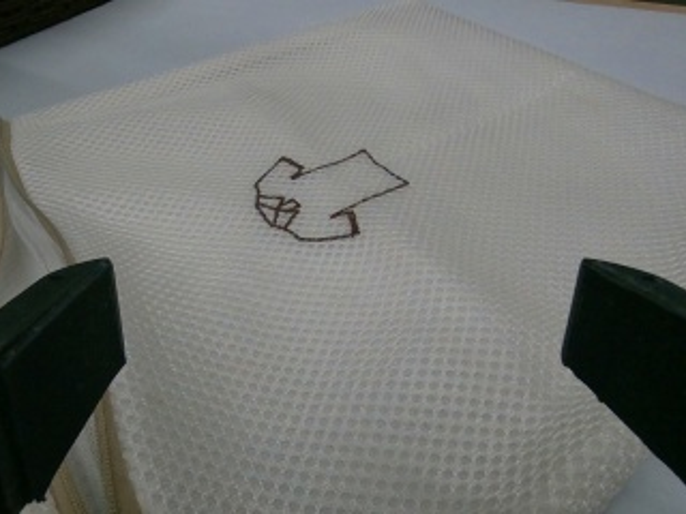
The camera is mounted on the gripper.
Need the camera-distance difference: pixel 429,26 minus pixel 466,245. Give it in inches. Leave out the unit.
5.6
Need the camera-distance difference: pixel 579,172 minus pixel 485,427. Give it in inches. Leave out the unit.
3.6
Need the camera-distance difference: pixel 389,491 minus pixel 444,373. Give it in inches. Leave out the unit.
-0.8
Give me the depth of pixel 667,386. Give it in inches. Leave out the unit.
3.0
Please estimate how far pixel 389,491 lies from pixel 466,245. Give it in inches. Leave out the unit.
3.9
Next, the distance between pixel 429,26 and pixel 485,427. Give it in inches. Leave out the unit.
11.3
